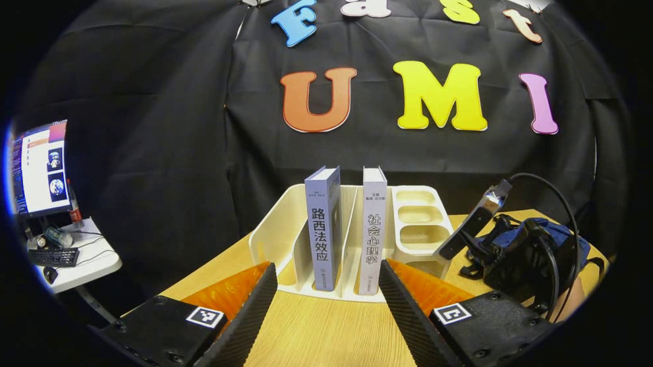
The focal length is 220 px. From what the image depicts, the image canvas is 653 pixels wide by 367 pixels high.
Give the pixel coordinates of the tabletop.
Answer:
(319,344)

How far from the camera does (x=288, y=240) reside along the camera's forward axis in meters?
0.472

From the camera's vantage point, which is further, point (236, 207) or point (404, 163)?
point (236, 207)

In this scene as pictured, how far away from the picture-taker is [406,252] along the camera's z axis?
0.265 m

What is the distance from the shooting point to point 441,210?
0.330 meters

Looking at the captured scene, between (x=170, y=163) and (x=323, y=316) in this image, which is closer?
(x=323, y=316)

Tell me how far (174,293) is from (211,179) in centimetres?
57.4

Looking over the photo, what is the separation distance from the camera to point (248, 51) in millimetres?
722

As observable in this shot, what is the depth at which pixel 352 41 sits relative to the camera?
25.69 inches

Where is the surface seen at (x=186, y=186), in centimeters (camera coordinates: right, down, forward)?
(-54.0, 1.5, 68.3)

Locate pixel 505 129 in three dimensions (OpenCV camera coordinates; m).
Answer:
(0.667, -0.224, 0.552)

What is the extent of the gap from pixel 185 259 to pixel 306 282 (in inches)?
25.11

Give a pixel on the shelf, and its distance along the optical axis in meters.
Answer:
(279, 225), 0.443 meters

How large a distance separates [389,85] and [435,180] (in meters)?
0.423

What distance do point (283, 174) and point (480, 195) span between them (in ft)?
2.529

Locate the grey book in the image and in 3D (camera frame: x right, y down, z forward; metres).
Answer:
(323, 229), at (-0.004, 0.078, 0.308)

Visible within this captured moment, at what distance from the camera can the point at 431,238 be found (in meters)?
0.314

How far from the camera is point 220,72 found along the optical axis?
2.335 ft

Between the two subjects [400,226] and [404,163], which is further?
[404,163]

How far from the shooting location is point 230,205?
85.8 centimetres
